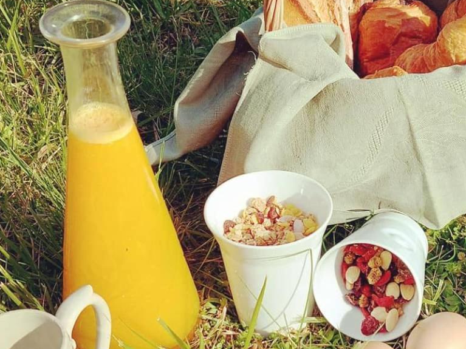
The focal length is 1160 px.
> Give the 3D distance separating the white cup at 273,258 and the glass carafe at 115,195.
12.9 centimeters
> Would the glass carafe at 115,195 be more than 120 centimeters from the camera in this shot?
no
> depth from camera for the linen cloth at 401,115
95.3 centimeters
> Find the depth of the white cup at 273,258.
88.6 centimeters
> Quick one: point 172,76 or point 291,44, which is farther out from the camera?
point 172,76
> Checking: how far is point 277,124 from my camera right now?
95.9 centimeters
